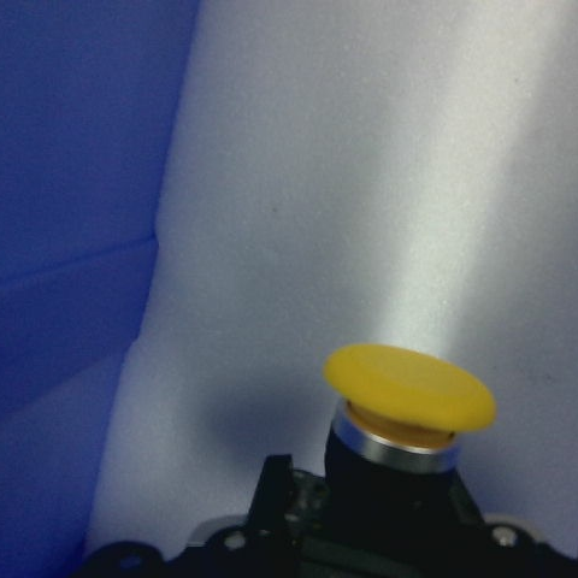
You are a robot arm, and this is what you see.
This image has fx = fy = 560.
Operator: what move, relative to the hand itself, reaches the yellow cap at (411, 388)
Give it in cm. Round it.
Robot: right: 1, up: 3, back: 1
